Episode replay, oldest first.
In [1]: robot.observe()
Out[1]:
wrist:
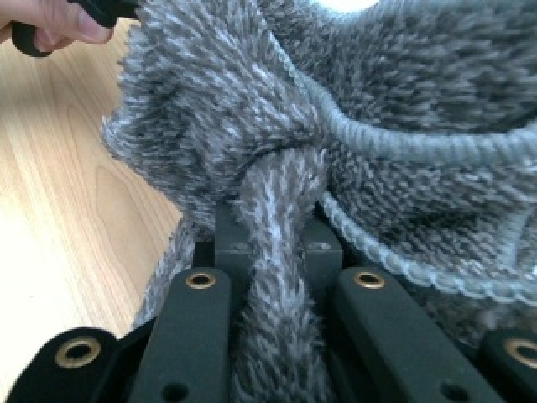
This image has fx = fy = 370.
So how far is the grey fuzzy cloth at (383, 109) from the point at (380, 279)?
4.3 centimetres
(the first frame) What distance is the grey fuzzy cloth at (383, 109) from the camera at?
9.4 centimetres
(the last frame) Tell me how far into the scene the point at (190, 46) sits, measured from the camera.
8.7 centimetres
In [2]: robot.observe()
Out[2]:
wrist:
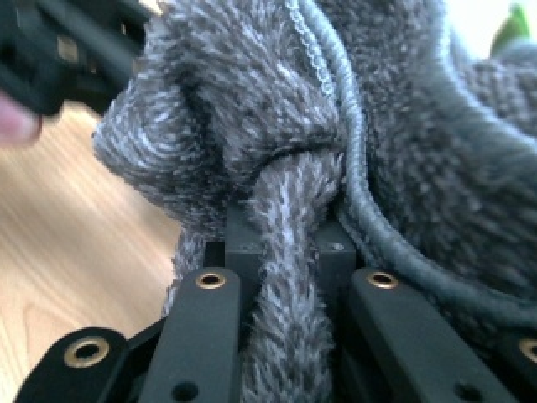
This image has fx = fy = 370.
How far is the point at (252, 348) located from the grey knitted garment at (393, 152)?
5.2 centimetres
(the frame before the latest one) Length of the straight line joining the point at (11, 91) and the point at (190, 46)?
24.1 centimetres
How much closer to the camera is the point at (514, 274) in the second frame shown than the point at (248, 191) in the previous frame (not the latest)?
2.5 centimetres
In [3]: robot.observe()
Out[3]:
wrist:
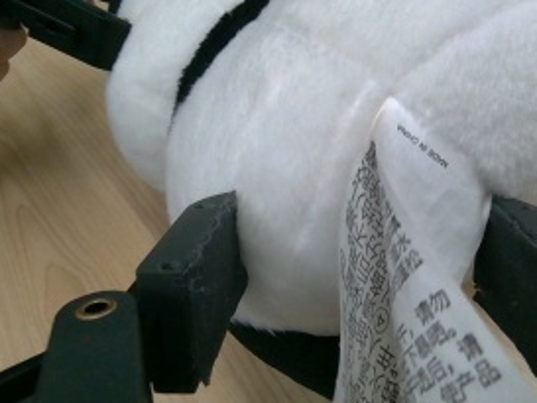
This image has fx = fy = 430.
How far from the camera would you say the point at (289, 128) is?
11.0 centimetres
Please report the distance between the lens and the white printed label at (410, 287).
6.5 centimetres
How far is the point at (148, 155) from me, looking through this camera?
18.9 centimetres
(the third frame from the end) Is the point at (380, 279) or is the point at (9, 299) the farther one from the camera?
the point at (9, 299)
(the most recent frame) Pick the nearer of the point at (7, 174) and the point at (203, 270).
the point at (203, 270)
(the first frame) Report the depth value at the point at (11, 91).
25.1 centimetres
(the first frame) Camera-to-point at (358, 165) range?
9.4 centimetres
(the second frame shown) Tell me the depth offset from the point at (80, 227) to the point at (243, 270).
-10.6 centimetres
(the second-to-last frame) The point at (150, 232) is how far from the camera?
18.9 centimetres
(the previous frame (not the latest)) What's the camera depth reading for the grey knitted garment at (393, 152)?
8.2 centimetres
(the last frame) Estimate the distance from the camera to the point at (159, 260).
7.1 centimetres
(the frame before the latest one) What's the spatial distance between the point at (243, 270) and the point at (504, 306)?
4.9 centimetres
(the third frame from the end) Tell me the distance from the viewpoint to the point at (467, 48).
8.2 centimetres
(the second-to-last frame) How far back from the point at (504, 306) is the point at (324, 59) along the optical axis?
2.0 centimetres
